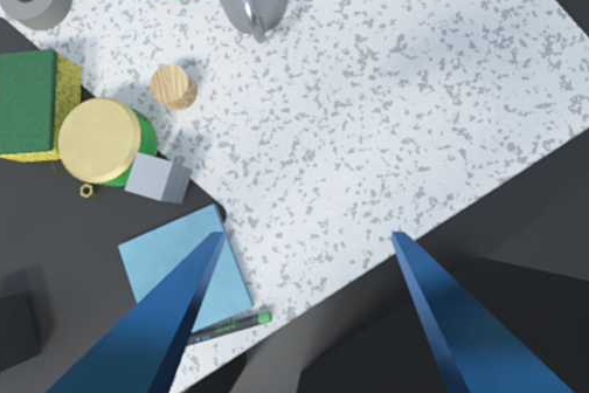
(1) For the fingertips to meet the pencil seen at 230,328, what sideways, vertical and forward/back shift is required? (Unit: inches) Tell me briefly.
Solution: 2.8 in left, 6.2 in down and 2.7 in forward to reach the pencil seen at 230,328.
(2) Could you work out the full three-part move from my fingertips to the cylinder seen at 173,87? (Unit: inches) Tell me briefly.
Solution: About 5.3 in left, 1.4 in up and 7.7 in forward.
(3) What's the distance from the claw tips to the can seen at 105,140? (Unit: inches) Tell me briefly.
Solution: My estimate: 9.7 in.
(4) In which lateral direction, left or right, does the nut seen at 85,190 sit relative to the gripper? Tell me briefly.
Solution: Confirmed: left.
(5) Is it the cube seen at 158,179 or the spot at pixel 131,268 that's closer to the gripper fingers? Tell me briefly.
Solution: Go with the cube seen at 158,179.
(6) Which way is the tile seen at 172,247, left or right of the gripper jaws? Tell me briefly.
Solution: left
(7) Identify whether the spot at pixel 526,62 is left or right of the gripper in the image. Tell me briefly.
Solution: Right.
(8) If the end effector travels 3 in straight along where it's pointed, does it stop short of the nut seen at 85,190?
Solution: Yes.
